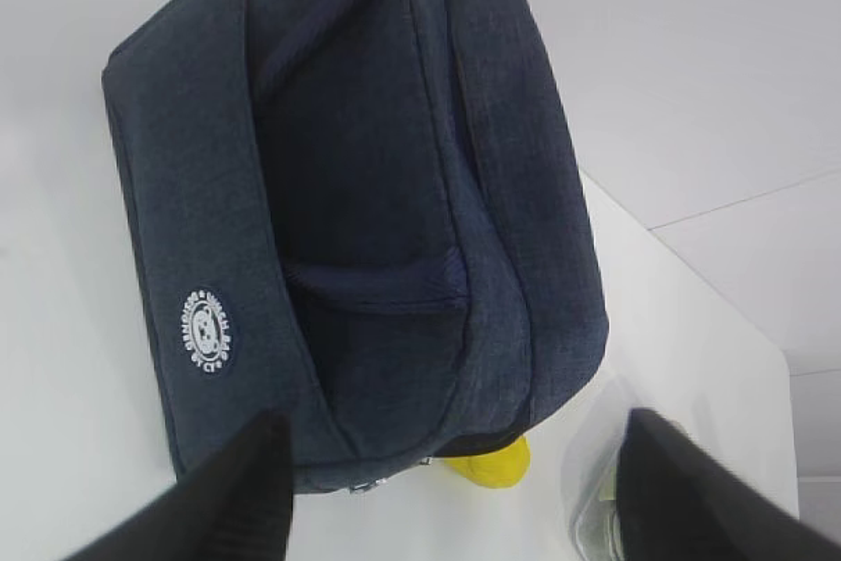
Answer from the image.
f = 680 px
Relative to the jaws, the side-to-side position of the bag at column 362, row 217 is 31 mm to the left.
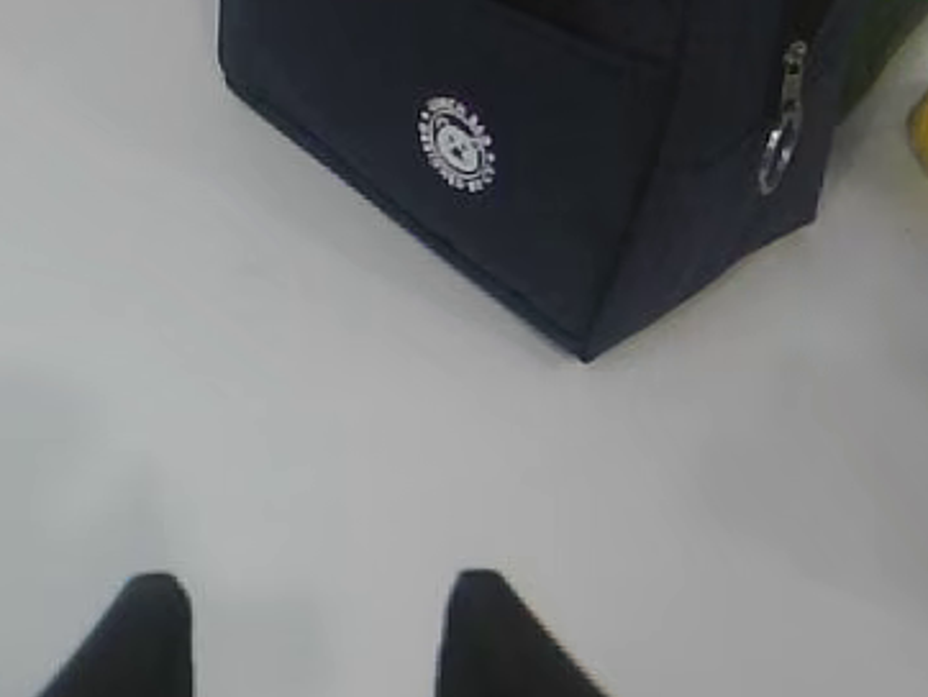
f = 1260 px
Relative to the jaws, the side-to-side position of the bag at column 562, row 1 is 75 mm to the right.
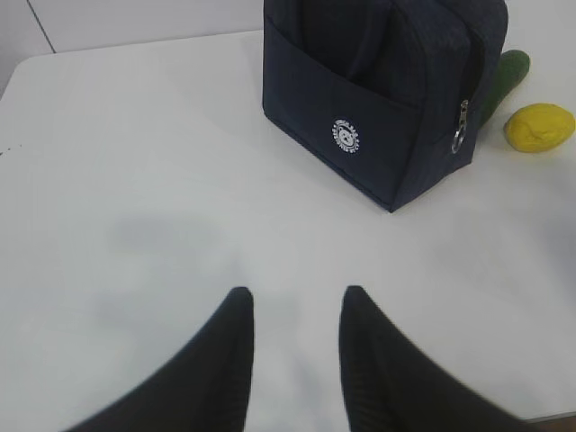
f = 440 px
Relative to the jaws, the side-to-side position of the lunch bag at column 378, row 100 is 70 mm to the right.
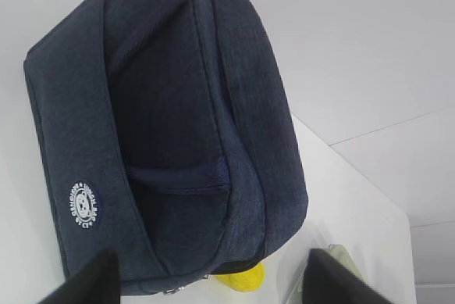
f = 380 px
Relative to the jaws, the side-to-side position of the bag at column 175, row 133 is 21 mm to the left.
